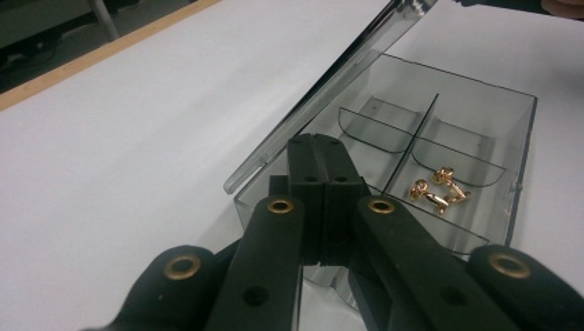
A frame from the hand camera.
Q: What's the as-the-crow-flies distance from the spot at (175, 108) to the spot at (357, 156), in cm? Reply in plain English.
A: It's about 17.1 centimetres.
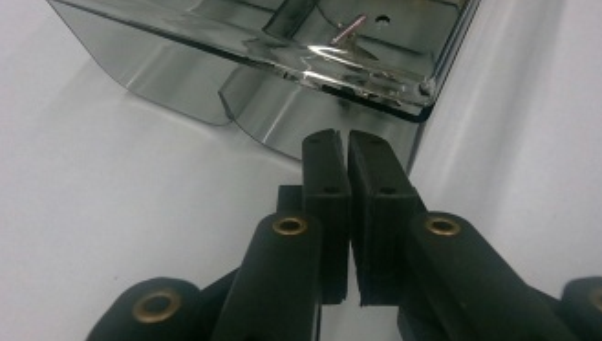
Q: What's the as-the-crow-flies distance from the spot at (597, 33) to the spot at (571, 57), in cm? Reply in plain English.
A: It's about 1.7 centimetres.
